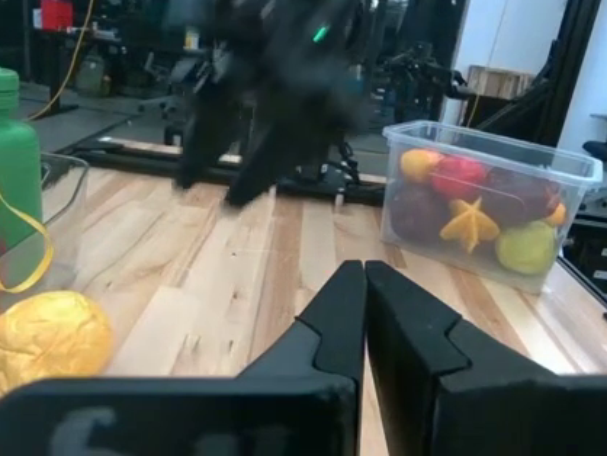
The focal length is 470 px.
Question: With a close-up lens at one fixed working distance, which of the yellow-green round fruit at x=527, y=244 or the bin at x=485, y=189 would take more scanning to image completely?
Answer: the bin

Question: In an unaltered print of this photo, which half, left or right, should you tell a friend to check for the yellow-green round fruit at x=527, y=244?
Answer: right

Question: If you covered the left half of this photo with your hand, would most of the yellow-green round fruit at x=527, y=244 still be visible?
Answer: yes

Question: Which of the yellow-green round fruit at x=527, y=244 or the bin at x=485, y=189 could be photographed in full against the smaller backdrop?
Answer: the yellow-green round fruit

